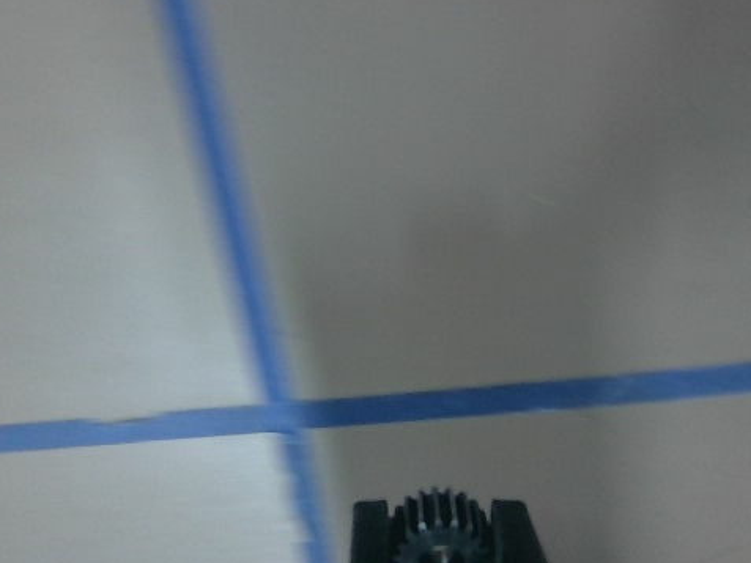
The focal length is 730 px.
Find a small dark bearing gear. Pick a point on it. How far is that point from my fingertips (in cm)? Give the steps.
Where the fingertips would meet: pixel (438, 546), depth ≈ 16.0 cm
Small dark bearing gear: pixel (438, 526), depth ≈ 14.5 cm
Ahead = object depth − fingertip depth = 14.5 − 16.0 = -1.5 cm
Right of the fingertips ≈ -0.1 cm
Down from the fingertips ≈ -1.0 cm
Distance = √(ahead² + right² + down²) = √((-1.5)² + (-0.1)² + (-1.0)²) = 1.8 cm
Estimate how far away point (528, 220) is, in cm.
22.1
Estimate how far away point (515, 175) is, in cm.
21.7
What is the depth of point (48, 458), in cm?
25.8
